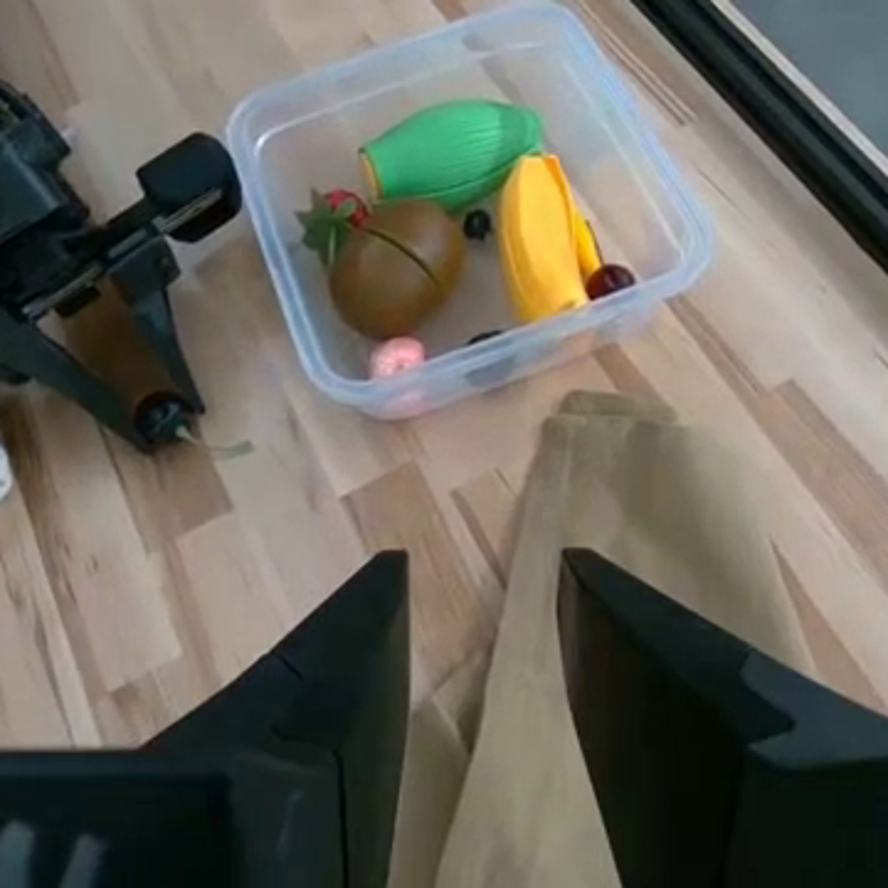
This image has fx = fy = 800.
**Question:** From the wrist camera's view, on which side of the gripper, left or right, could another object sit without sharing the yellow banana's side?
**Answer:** left

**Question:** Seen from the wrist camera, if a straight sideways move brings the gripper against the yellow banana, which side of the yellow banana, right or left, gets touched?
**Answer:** left

